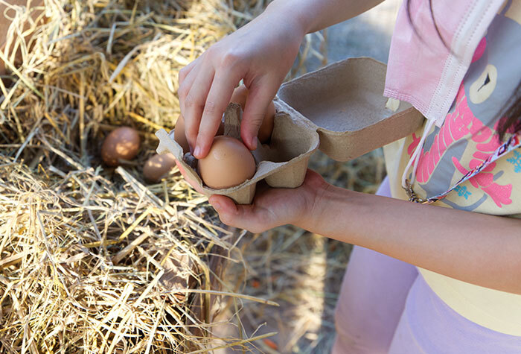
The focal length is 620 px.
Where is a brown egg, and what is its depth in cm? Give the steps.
Pixel: (226, 164)
Endpoints: (201, 177), (249, 151)
Size in pixels = √((249 − 201)² + (177 − 151)²) = 55 px
Actual size ≈ 4.1 cm
Depth = focal length × actual size ÷ size in pixels = 620 × 4.1 ÷ 55 = 46.2 cm
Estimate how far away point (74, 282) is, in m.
0.511
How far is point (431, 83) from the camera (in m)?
0.454
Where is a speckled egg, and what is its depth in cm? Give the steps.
Pixel: (120, 145)
Endpoints: (103, 161), (136, 131)
Size in pixels = √((136 − 103)² + (161 − 131)²) = 45 px
Actual size ≈ 5.1 cm
Depth = focal length × actual size ÷ size in pixels = 620 × 5.1 ÷ 45 = 70.3 cm
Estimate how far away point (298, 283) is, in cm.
94.7
